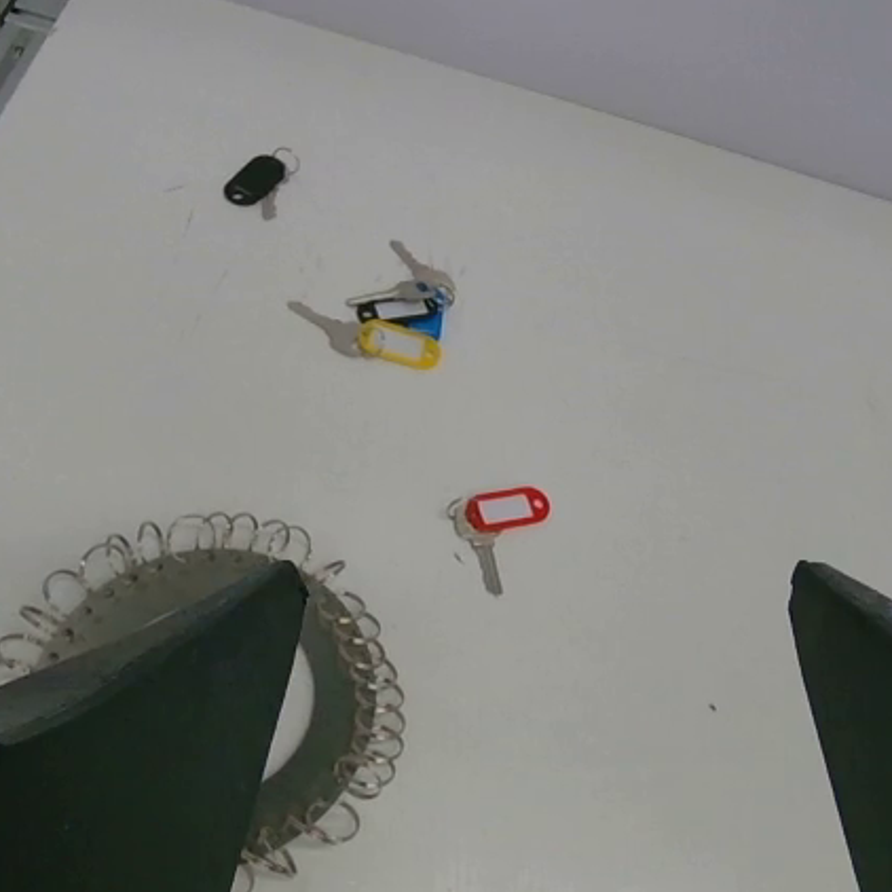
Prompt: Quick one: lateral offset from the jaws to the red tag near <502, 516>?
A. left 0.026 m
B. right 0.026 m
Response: A. left 0.026 m

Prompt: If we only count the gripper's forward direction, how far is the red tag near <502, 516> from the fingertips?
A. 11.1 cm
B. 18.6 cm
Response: B. 18.6 cm

